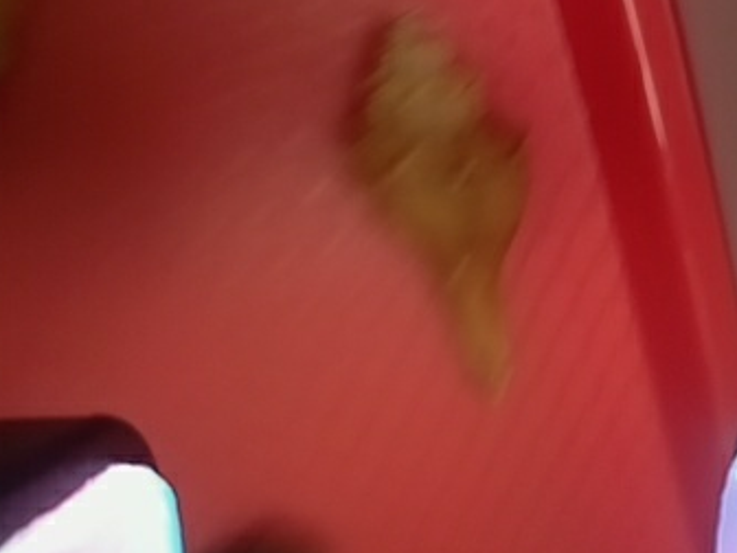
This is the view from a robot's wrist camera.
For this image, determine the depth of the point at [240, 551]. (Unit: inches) 7.4 in
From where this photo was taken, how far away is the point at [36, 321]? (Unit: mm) 163 mm
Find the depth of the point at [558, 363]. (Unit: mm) 192 mm
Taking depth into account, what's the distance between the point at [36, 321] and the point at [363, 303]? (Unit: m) 0.073 m
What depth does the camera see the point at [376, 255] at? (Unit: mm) 174 mm
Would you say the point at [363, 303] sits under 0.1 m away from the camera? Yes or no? No
